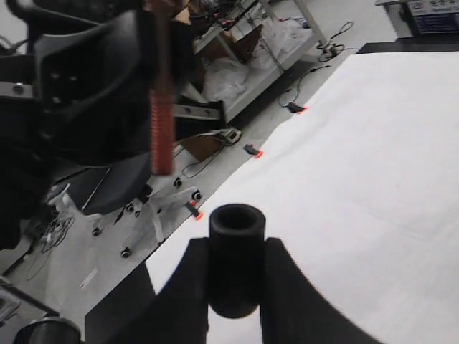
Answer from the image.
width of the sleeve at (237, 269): 1.7 cm
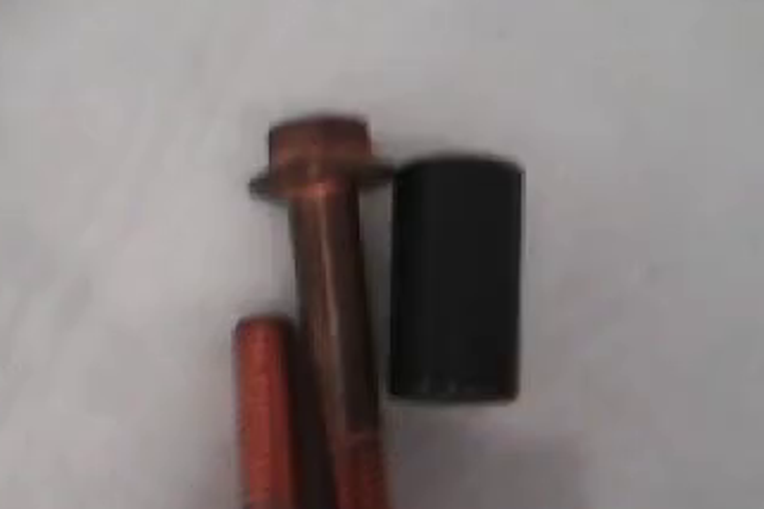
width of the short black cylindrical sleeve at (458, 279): 1.7 cm
